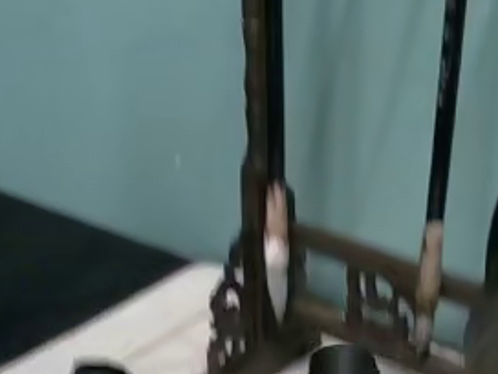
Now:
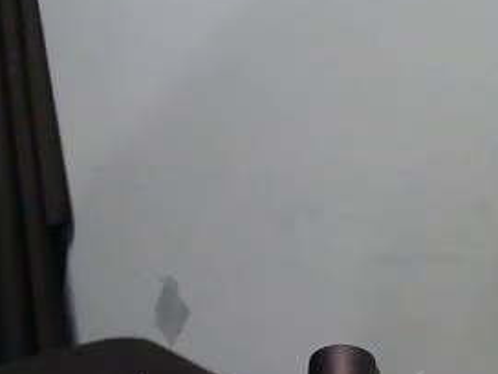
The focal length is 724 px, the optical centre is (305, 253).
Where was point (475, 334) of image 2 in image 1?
[218, 112]
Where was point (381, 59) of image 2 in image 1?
out of view
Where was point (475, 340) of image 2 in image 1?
[218, 118]
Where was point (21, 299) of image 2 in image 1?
out of view
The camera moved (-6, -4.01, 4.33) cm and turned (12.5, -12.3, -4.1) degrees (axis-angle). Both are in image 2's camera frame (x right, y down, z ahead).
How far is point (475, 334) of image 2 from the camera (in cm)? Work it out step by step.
In image 1: (218, 112)
Lens distortion: small
With the camera's turn undone = (218, 112) rotated by (-12.5, 12.3, 4.1) degrees = (379, 272)
Shift in x = 379 - 475 = -96 px
Pixels from centre = 379 - 305 = 74 px
Depth = (focal length · move right - pixels from centre · move ahead) / shift = (724 · (-6) - 74 · 4.33) / (-96) = (-4344 - 320.42) / (-96) = -4664.42 / (-96) = 48.6 cm
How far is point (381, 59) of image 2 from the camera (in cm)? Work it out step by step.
In image 1: out of view, so can't triangulate
Estimated depth ≈ 50.7 cm
